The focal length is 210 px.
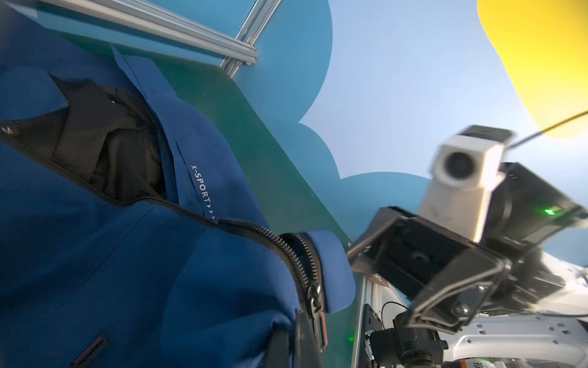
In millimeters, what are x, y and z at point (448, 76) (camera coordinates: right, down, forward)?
(358, -264, 463)

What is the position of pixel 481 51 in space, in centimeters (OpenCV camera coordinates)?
(40.1, -29.4, 43.0)

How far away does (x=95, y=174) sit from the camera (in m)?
0.23

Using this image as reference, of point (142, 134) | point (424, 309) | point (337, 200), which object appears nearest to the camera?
point (424, 309)

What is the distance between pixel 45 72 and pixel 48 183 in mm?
132

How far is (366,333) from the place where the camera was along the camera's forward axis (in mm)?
473

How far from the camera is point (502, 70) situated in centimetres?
43.1

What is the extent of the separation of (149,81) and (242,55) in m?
0.34

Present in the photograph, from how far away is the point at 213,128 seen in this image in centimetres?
32.5

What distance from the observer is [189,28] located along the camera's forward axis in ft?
1.29

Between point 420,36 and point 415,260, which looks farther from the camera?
point 420,36

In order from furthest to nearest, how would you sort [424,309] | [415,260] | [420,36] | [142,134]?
1. [420,36]
2. [142,134]
3. [415,260]
4. [424,309]

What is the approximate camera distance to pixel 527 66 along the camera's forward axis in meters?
0.42

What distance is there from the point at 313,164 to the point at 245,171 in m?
0.28

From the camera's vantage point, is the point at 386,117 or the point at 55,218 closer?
the point at 55,218

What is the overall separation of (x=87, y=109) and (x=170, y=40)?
0.943 ft

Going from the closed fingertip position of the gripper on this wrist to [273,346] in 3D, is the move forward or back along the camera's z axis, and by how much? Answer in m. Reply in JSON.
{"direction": "back", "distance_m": 0.022}

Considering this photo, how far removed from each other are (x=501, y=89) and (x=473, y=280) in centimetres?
52.8

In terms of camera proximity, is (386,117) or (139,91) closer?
(139,91)

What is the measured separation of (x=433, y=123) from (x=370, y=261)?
1.583 ft

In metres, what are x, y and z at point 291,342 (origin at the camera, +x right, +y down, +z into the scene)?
(0.001, 0.050, 0.079)

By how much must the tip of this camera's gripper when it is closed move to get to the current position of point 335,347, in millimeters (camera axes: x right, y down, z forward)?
(89, 209, 302)

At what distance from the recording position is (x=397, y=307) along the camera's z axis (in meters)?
0.64

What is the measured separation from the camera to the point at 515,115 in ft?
1.48

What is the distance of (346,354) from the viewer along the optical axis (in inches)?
15.99

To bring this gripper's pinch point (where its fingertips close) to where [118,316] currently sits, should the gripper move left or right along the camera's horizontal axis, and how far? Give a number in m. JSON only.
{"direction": "left", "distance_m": 0.151}

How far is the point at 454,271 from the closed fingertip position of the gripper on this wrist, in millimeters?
129
